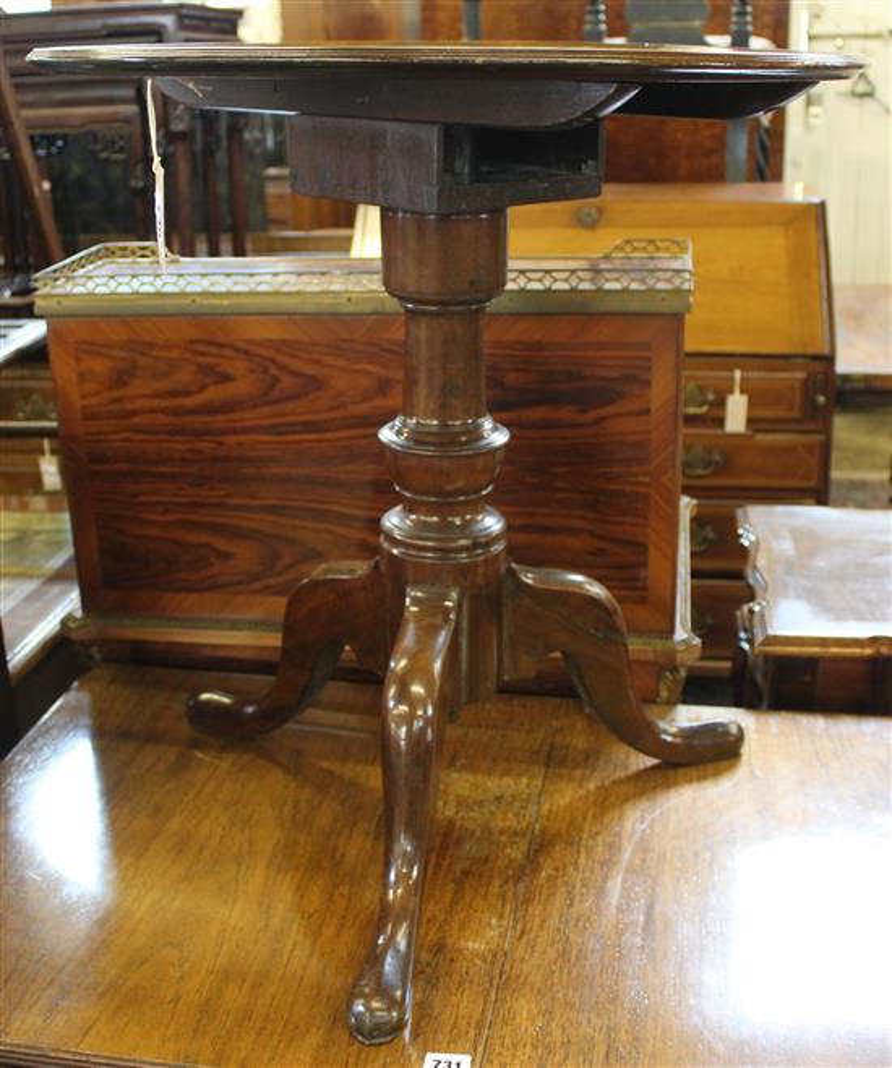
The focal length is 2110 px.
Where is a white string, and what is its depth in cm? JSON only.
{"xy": [156, 180], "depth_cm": 185.4}
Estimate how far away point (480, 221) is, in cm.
175.0
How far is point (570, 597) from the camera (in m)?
1.905
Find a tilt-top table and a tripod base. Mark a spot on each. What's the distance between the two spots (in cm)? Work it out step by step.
Tilt-top table: at (443, 425), depth ≈ 180.6 cm
Tripod base: at (428, 705), depth ≈ 175.8 cm
Offset across the image ≈ 23.7 cm
Depth offset = 180.6 - 175.8 = 4.8 cm
Straight-line distance = √(offset across the image² + depth offset²) = √(23.7² + 4.8²) = 24.2 cm
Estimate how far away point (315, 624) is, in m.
1.960
